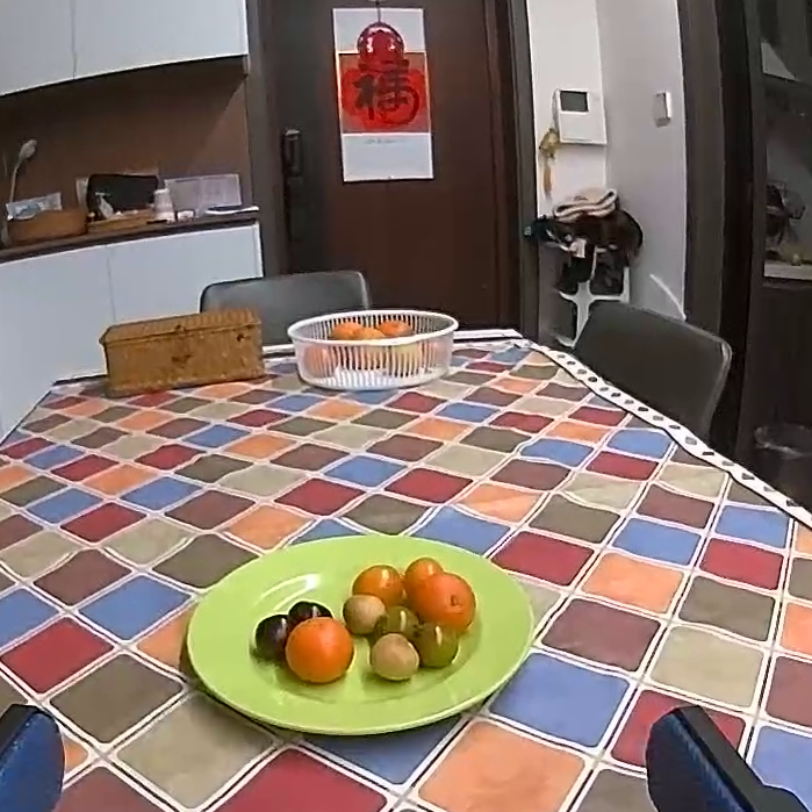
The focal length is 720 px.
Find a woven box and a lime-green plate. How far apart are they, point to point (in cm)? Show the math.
Woven box: at (210, 345), depth ≈ 107.6 cm
Lime-green plate: at (314, 570), depth ≈ 52.0 cm
Offset in the image plane ≈ 35.6 cm
Depth offset = 107.6 - 52.0 = 55.6 cm
Distance = sqrt(offset in the image plane^2 + depth offset^2) = sqrt(35.6^2 + 55.6^2) = 66.0 cm
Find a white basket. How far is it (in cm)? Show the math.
Location: (423, 356)
Edges: (294, 349), (452, 349)
Apparent size = 452 - 294 = 158 px
Actual size ≈ 23.3 cm
Distance = focal length * actual size / apparent size = 720 * 23.3 / 158 = 106.2 cm
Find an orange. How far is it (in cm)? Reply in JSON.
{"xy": [320, 649], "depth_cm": 40.5}
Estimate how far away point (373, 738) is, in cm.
37.6
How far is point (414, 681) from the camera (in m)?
0.411
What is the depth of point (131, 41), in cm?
165.2
